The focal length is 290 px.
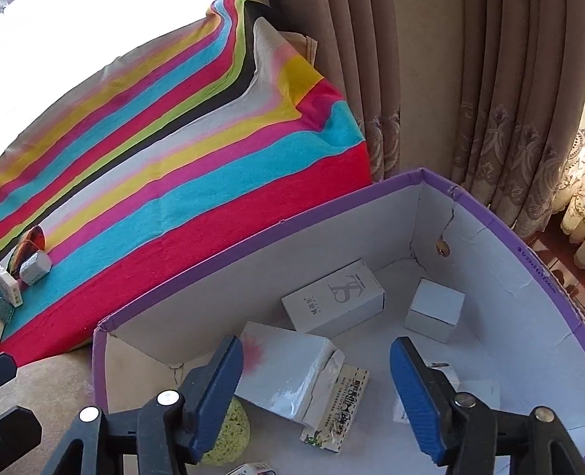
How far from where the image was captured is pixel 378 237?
9.94 inches

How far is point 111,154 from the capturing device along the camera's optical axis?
43.5 cm

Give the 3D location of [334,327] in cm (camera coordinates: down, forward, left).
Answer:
(7.7, 24.2, -3.6)

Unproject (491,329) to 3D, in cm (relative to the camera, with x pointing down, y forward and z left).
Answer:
(7.5, 19.8, -16.8)

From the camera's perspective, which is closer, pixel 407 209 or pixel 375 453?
pixel 375 453

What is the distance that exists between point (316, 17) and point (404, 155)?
509mm

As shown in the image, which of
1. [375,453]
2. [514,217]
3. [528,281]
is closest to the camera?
[528,281]

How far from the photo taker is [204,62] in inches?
18.52

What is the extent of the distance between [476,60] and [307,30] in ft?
1.683

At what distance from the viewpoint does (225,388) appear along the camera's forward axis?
3.40 inches

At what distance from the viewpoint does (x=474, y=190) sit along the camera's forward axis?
80.4cm

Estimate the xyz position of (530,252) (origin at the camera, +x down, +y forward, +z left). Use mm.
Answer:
(6, 144, -153)

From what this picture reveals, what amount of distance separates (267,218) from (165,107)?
38.7 cm

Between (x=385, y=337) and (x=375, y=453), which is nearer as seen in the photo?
(x=375, y=453)

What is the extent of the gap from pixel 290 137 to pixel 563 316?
0.289 m

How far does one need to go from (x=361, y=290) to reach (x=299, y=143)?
0.154m

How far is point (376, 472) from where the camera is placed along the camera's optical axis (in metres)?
0.168

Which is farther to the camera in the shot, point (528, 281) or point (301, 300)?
point (301, 300)

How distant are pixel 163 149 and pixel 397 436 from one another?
16.90 inches

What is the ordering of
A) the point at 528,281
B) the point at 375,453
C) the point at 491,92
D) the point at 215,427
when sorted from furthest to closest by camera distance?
the point at 491,92 → the point at 375,453 → the point at 528,281 → the point at 215,427

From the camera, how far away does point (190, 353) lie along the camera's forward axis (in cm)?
25.9

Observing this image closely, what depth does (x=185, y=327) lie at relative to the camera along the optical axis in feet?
0.764

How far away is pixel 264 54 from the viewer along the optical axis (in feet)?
1.063
